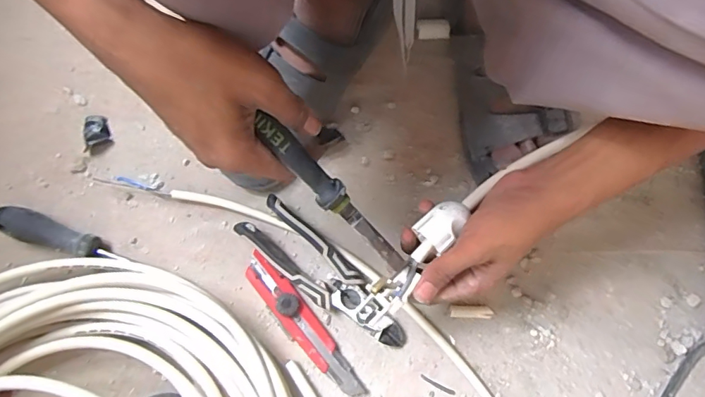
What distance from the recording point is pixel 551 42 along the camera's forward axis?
0.336 m

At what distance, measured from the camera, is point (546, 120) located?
46.5 centimetres

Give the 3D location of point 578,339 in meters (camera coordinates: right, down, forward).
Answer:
(0.220, 0.137, 0.446)

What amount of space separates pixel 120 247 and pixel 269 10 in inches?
11.76

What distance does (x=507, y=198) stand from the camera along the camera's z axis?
348 millimetres

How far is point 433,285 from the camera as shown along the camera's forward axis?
36.2cm

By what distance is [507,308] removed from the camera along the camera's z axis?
45.3 cm

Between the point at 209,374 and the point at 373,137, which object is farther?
the point at 373,137

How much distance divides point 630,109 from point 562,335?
257 mm

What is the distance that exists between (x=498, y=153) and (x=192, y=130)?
0.301 meters

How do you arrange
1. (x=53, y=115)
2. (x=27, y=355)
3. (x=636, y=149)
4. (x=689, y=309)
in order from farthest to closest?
(x=53, y=115), (x=689, y=309), (x=27, y=355), (x=636, y=149)

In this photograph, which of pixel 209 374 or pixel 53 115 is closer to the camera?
pixel 209 374

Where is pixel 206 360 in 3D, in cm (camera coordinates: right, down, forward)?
(-12.8, 14.4, 41.2)

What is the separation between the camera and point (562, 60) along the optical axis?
0.325m

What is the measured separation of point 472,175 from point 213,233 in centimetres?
27.5

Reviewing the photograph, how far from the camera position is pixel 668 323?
1.471ft

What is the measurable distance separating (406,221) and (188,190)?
22.8 centimetres

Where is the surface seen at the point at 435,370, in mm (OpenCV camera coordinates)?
(80, 165, 440)

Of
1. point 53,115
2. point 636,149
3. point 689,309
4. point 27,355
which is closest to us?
point 636,149

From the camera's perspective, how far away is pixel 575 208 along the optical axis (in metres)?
0.335

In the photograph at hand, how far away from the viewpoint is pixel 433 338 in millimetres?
449

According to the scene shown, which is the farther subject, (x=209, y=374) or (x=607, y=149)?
(x=209, y=374)

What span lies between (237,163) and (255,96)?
0.043 metres
